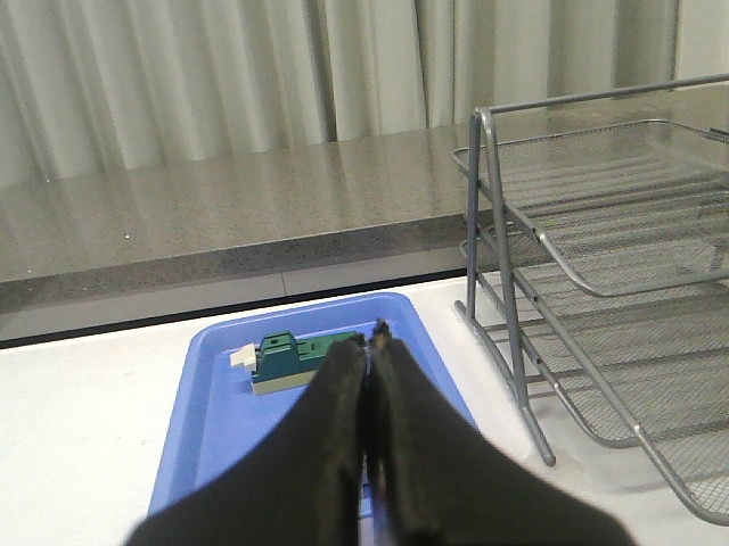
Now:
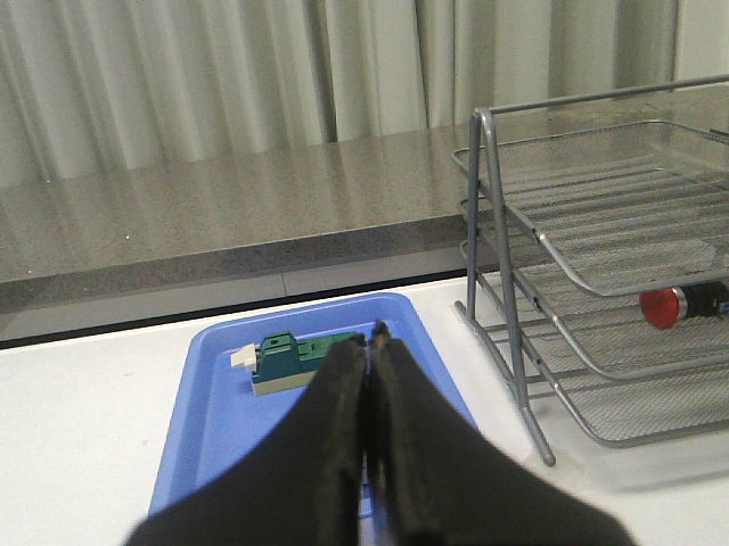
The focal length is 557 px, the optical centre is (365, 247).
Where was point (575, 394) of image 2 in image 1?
[575, 393]
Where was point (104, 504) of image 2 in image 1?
[103, 504]
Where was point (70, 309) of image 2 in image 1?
[69, 309]
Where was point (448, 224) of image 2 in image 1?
[448, 224]
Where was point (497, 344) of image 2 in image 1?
[497, 343]
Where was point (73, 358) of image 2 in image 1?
[72, 358]
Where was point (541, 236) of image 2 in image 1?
[541, 235]
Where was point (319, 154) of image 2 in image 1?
[319, 153]
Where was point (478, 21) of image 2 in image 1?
[478, 20]
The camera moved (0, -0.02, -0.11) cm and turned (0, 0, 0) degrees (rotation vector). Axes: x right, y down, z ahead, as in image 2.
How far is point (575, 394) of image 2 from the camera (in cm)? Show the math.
Match in image 1: (575, 393)
Lens distortion: small
Corrected for the turn = (575, 393) rotated by (0, 0, 0) degrees = (575, 393)
Disparity in y = 393 − 394 = -1 px, too small to triangulate
Depth by eye ≈ 51.8 cm
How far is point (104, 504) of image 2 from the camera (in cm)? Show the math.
Match in image 1: (103, 504)
Lens distortion: small
Corrected for the turn = (103, 504) rotated by (0, 0, 0) degrees = (103, 504)
Disparity in x = 103 − 104 = -1 px, too small to triangulate
Depth by eye ≈ 47.5 cm
